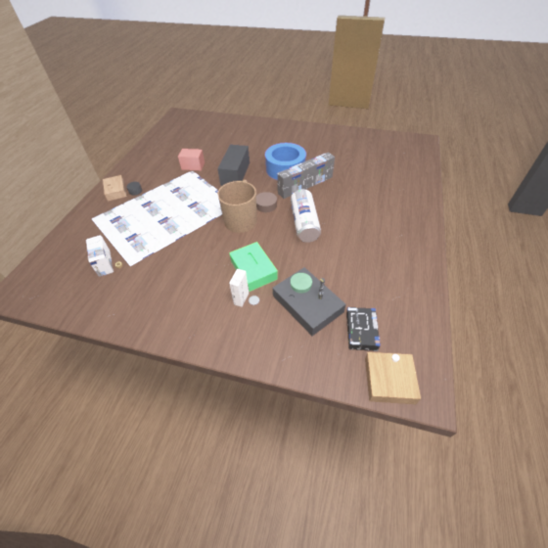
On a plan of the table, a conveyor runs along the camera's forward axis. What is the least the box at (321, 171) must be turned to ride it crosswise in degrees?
33°
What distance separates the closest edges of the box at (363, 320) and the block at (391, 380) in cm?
1.5 cm
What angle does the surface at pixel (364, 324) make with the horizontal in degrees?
0°
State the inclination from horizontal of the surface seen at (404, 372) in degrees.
0°
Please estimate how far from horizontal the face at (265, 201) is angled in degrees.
2°
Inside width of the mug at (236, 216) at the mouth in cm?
8.2 cm
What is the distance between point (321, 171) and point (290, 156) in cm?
13.1 cm
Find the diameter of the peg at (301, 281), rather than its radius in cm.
4.1 cm
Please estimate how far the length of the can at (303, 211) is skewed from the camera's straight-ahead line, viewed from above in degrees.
3°
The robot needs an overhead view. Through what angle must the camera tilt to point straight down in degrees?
39°
